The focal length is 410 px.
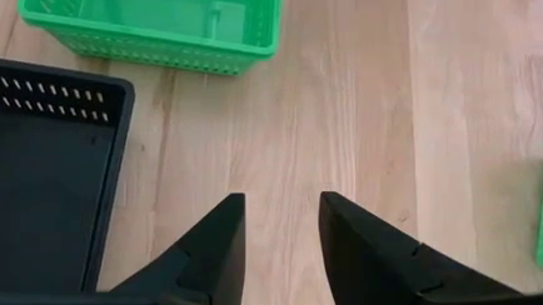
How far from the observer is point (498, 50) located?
1.158 feet

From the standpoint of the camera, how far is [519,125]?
33.8 centimetres

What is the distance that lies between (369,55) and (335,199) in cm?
24.8

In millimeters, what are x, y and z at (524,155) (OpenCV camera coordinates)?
(198, 2, 331)

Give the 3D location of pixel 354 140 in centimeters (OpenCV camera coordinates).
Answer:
(6.0, -0.9, 30.3)

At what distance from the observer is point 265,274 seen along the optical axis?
0.265 m

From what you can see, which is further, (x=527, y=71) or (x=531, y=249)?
(x=527, y=71)

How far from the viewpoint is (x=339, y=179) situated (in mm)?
293

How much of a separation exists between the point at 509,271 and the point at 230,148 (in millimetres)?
217

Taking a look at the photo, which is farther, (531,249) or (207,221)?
(531,249)

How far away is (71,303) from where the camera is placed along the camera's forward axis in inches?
1.33

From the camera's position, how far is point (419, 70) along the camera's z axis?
0.331 m

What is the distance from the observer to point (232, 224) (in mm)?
83

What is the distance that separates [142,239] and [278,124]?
122 mm

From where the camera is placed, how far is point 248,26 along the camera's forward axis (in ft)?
0.983

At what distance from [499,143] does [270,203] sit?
0.191 meters

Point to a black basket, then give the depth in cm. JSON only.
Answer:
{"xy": [3, 186], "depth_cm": 24.1}

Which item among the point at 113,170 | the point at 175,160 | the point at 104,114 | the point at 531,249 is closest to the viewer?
the point at 113,170
